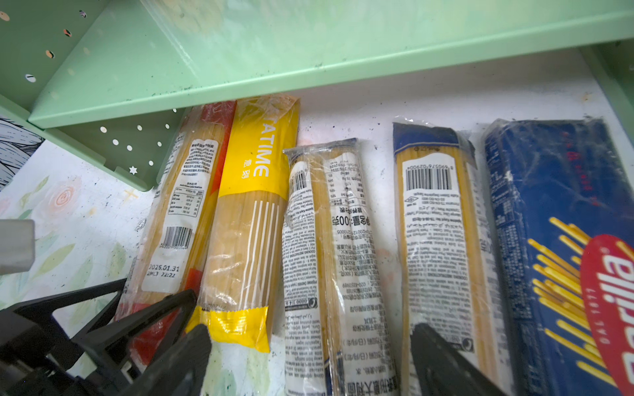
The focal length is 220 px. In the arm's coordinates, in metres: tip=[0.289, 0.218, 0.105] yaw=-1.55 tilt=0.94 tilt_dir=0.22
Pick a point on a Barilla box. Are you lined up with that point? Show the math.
Barilla box: pixel (560, 186)
Spot straight below the gripper: (333, 331)
Gap right in the image ≈ 0.154 m
Gap up in the image ≈ 0.079 m
Image right, in the arm's axes = (cos(yaw), sin(yaw)) = (cos(-1.55), sin(-1.55)) = (0.021, -1.000)
Image up, in the arm's axes = (-sin(yaw), cos(yaw)) = (1.000, 0.021)
Move = gap right × image right + gap up × image up = 0.154 × (0.021, -1.000) + 0.079 × (1.000, 0.021) = (0.082, -0.152) m
Goal = tip + move = (0.289, 0.218) + (0.082, -0.152) = (0.371, 0.066) m
Length of the move = √(0.082² + (-0.152)²) = 0.173 m
Lined up (within 0.02 m)? 0.173 ≥ 0.02, so no
